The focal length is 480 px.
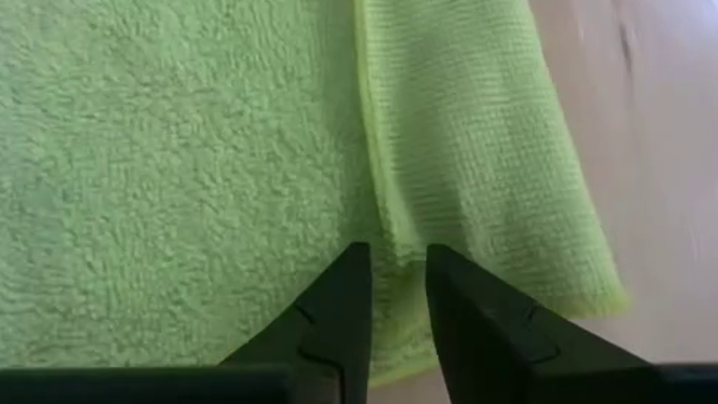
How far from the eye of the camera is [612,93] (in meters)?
0.13

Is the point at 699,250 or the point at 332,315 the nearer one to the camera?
the point at 332,315

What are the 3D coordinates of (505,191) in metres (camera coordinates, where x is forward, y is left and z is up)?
(0.114, -0.035, 0.003)

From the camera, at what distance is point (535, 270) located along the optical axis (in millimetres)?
112

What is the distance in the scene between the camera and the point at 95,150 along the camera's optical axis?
0.12 meters

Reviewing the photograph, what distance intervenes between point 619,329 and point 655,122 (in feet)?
0.19

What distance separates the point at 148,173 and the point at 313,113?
0.04 meters

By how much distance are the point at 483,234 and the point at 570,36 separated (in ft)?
0.22

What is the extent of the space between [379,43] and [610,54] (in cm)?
6.7

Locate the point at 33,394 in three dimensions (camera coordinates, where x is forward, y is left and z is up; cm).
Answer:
(3.6, 2.4, -1.4)

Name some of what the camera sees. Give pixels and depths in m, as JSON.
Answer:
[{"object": "narrow strip", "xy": [464, 139], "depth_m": 0.116}, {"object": "turned-over strip", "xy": [391, 237], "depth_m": 0.116}]

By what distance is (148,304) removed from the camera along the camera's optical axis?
0.11 meters

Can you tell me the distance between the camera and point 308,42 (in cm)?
12.7

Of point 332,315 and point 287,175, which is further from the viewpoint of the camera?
point 287,175

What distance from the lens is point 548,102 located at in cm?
11.7

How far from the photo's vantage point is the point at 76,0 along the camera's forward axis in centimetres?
12.5

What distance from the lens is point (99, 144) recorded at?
0.393 ft

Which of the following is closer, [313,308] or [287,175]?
[313,308]
